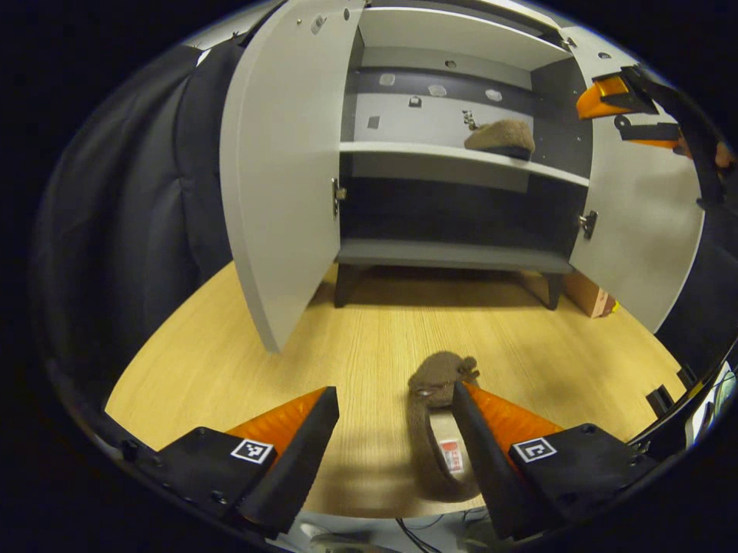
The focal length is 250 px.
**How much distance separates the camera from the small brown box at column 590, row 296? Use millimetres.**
378 millimetres

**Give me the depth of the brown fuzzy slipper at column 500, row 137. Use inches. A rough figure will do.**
12 inches

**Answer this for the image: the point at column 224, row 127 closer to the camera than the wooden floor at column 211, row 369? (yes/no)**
yes

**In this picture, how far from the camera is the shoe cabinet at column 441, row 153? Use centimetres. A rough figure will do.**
31 centimetres

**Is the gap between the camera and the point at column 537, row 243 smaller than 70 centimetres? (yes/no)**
yes

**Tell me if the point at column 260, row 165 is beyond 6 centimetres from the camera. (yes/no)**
yes

